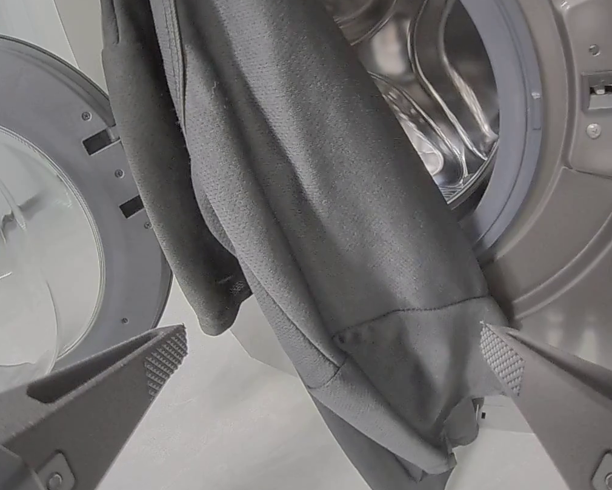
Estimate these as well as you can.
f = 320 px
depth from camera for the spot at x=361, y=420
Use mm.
191 mm
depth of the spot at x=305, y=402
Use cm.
55.2 cm
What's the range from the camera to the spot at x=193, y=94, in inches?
4.4 in
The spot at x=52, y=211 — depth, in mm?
281 mm
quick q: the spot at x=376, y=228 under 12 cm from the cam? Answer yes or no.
no
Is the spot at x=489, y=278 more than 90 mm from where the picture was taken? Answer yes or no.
yes
